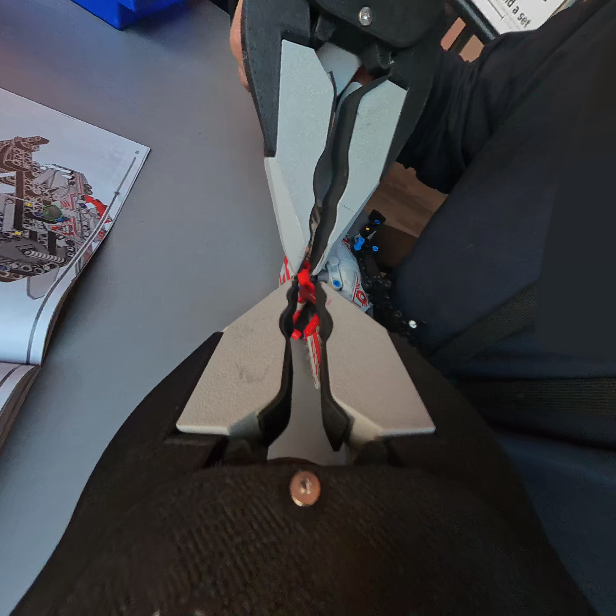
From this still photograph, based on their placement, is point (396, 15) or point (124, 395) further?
point (124, 395)

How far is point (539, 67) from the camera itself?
207mm

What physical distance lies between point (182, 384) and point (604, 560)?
0.197 metres

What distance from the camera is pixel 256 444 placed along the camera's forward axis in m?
0.071

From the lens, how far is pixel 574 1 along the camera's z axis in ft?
1.496

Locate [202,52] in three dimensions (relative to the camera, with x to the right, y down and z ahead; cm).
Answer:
(-13.4, -32.7, 33.1)

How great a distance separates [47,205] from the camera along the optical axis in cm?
16.4

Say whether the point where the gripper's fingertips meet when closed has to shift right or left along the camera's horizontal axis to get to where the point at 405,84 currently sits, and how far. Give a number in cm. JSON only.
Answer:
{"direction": "right", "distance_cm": 4.7}

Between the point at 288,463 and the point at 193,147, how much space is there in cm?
28.6

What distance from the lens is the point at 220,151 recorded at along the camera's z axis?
26.5cm

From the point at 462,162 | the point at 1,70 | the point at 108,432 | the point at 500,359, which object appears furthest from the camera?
the point at 462,162

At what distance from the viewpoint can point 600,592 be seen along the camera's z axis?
12.1 centimetres

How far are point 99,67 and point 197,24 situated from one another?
20.8cm

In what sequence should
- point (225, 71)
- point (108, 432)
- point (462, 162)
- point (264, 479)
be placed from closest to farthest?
point (264, 479) < point (108, 432) < point (462, 162) < point (225, 71)

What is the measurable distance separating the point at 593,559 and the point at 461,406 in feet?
0.445

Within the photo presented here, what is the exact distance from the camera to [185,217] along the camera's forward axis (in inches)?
8.30

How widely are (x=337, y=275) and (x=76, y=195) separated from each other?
0.610 feet

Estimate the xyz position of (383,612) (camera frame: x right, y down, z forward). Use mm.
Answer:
(11, 44, 37)

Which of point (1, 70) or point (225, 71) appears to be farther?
point (225, 71)

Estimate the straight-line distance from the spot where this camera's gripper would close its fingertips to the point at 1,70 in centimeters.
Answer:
28.0

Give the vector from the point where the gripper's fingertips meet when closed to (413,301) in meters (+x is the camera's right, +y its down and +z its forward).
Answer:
(0.089, 0.009, 0.064)

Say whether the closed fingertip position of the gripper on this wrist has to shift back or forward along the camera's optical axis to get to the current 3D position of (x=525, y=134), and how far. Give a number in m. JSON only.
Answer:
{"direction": "forward", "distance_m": 0.029}

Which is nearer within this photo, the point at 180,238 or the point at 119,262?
the point at 119,262

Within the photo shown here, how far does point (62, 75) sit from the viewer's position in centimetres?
21.4

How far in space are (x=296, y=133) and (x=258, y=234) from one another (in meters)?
0.129

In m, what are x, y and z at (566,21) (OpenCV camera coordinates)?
(0.206, -0.229, 0.206)

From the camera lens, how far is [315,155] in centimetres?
12.4
